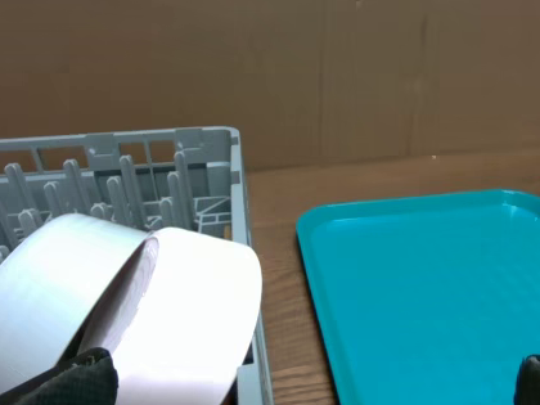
the teal tray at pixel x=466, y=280 offset left or right of the jaws:
5 inches to the right.
end effector approach offset of the teal tray:
10 inches.
